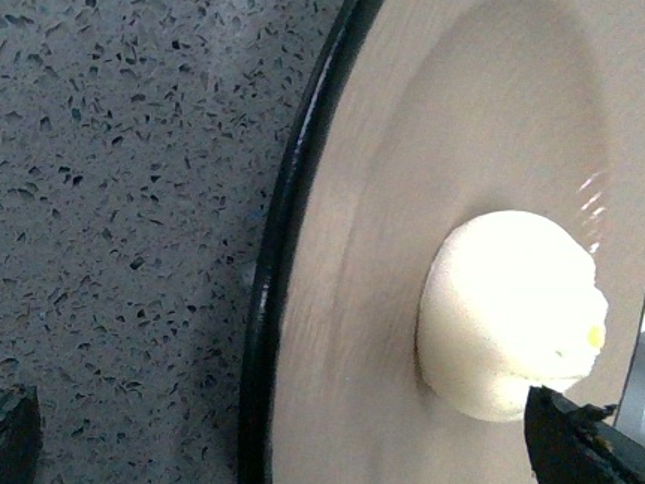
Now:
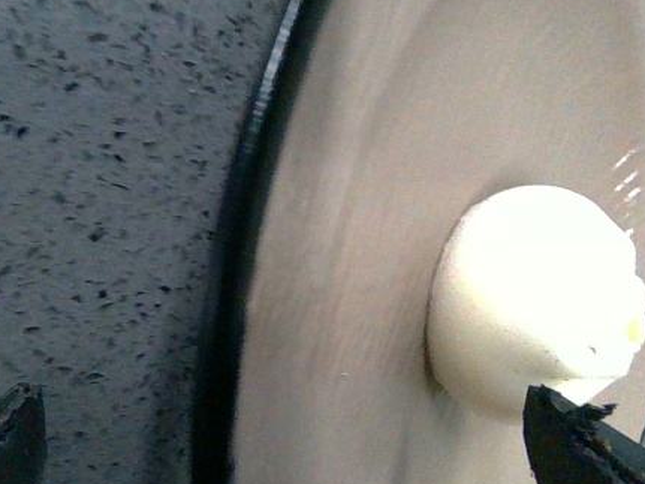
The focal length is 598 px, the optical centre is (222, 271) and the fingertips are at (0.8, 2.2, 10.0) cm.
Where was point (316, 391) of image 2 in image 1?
[326, 396]
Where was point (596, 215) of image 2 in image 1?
[561, 236]
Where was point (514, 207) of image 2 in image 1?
[493, 231]
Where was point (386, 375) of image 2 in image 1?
[381, 379]
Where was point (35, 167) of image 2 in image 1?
[87, 208]
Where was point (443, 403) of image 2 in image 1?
[431, 403]
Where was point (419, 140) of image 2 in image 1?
[411, 173]
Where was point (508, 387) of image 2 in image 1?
[488, 388]
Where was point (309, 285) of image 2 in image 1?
[323, 303]
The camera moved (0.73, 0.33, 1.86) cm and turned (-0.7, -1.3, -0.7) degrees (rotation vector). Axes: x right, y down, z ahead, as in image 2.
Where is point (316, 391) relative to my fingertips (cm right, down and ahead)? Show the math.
Match in image 1: (326, 396)
Lens distortion: small
With the camera's turn undone = (326, 396) rotated by (0.7, 1.3, 0.7) degrees = (338, 390)
Parallax in x = 338 − 316 = 22 px
Pixels from centre = 338 − 222 = 116 px
Depth = (focal length × move right − pixels from centre × move ahead) / parallax = (598 × 0.73 − 116 × 1.86) / 22 = (436.54 − 215.76) / 22 = 220.78 / 22 = 10.0 cm
Right of the camera = (x − centre x) × depth / focal length = (316 − 222) × 10.0 / 598 = 1.6 cm
Down from the camera = (y − centre y) × depth / focal length = (391 − 271) × 10.0 / 598 = 2.0 cm
From the fingertips = (right, down, depth) − fingertips = (1.6, 2.0, 10.0) − (0.8, 2.2, 10.0) = (0.8, -0.2, 0.0) cm
Between the fingers? yes
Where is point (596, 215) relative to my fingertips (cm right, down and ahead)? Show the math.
Match in image 1: (561, 236)
Lens distortion: small, but the shift is too small to rely on once the turn is undone
Depth ≈ 13.1 cm
Right of the camera = (x − centre x) × depth / focal length = (596 − 222) × 13.1 / 598 = 8.2 cm
Down from the camera = (y − centre y) × depth / focal length = (215 − 271) × 13.1 / 598 = -1.2 cm
From the fingertips = (right, down, depth) − fingertips = (8.2, -1.2, 13.1) − (0.8, 2.2, 10.0) = (7.4, -3.4, 3.1) cm
Between the fingers? no
